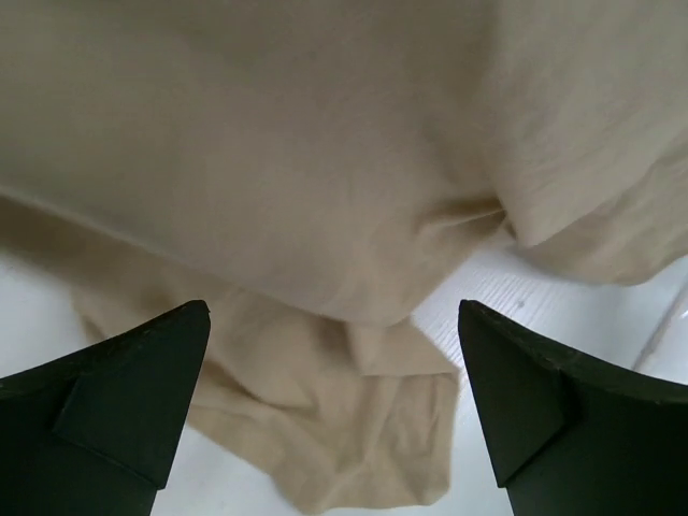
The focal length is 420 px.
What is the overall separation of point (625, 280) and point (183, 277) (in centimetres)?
34.8

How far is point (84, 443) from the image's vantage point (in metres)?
0.081

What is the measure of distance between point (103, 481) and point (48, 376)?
2.5 centimetres

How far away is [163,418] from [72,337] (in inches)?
9.12

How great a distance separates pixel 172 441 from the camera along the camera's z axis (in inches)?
4.77

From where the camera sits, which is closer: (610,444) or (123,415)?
(610,444)

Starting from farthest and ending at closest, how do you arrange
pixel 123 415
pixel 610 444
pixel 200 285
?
pixel 200 285
pixel 123 415
pixel 610 444

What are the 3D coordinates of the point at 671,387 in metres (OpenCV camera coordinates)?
(0.056, 0.021, 0.071)

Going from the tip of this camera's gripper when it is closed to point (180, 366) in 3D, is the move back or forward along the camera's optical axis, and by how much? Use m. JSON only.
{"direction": "back", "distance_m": 0.024}

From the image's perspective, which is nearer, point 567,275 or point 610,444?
point 610,444

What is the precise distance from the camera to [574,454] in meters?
0.075

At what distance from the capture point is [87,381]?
0.082 metres

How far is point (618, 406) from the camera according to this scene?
0.204 feet

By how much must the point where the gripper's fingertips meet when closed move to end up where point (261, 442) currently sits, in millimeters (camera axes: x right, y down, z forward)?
(-56, 114, 156)

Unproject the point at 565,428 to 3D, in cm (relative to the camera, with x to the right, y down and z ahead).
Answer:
(4.1, 3.1, 7.8)

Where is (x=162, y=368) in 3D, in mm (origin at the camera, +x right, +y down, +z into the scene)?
(-50, 28, 114)

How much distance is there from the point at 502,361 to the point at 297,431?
0.782 ft

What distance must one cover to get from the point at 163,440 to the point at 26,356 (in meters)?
0.246

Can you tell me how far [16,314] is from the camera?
11.50 inches

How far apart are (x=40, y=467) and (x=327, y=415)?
26.1cm

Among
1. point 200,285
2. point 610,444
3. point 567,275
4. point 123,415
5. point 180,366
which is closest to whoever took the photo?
point 610,444

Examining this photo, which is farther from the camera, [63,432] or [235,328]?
[235,328]

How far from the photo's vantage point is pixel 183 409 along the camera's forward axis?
0.129 metres

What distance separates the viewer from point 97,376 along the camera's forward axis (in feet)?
0.280

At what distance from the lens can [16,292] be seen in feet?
0.964

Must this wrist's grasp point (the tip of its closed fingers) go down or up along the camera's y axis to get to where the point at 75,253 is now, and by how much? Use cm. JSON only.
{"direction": "up", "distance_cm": 2.4}

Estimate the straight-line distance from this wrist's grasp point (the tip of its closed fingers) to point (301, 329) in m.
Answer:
0.165
